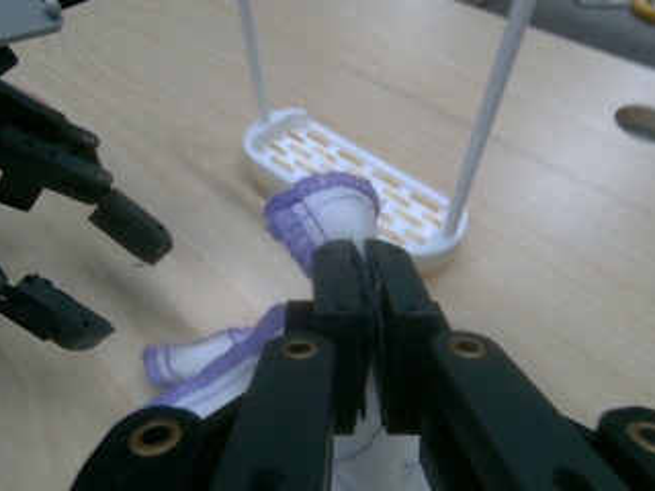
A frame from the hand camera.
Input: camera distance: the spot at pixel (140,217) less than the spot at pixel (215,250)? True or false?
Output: true
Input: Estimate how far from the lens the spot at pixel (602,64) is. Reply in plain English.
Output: Looks like 41.2 cm.
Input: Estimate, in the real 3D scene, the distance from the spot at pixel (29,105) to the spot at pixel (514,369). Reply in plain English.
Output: ~22.3 cm
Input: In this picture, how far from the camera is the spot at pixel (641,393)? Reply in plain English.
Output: Close to 22.8 cm.
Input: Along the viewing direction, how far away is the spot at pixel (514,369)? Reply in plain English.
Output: It's 6.5 cm away.
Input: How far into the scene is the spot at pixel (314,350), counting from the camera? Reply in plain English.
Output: Close to 7.1 cm.
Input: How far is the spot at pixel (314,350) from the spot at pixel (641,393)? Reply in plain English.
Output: The distance is about 23.2 cm.
